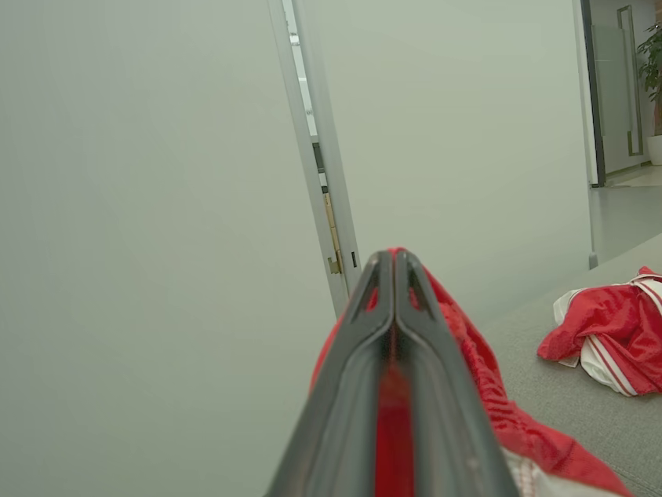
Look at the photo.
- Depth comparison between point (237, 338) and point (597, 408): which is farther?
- Point (237, 338).
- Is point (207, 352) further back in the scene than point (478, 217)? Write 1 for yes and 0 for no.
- 0
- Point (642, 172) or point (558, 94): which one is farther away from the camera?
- Point (642, 172).
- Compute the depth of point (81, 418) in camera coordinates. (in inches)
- 25.3 inches.
